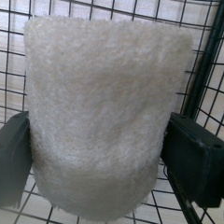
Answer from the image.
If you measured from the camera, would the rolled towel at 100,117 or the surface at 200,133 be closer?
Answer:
rolled towel at 100,117
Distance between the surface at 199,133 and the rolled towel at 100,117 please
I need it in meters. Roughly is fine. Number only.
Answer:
0.04
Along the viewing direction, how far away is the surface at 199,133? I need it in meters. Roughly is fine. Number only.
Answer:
0.08
